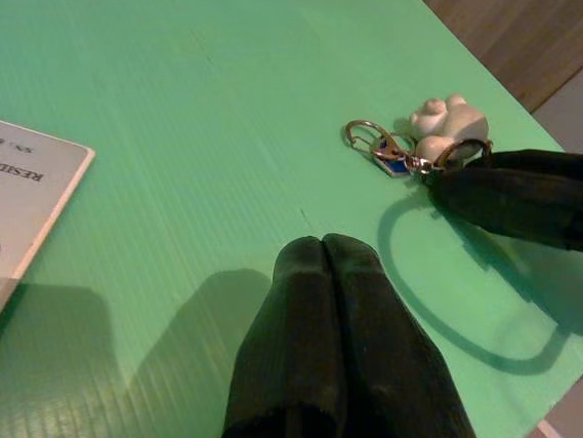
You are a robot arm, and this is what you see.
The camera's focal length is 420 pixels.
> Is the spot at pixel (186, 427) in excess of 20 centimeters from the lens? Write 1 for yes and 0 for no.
0
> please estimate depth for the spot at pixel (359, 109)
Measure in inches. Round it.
8
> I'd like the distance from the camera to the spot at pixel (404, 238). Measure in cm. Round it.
18
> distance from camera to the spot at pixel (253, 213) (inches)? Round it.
6
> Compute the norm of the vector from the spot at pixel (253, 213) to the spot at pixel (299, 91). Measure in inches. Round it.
3
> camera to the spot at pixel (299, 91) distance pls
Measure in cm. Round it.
21
